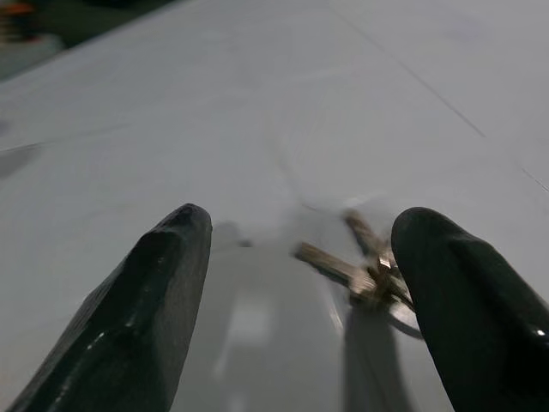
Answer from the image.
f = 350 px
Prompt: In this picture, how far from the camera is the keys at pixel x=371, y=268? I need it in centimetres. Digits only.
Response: 11.5

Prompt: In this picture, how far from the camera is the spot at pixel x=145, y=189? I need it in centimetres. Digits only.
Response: 14.7

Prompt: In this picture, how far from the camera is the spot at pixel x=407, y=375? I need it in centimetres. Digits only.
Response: 9.3

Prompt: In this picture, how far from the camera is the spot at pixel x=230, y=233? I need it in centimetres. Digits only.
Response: 12.8

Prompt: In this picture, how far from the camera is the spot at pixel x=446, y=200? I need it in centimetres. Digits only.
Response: 13.7

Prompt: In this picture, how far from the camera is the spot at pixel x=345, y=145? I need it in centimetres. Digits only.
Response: 16.5

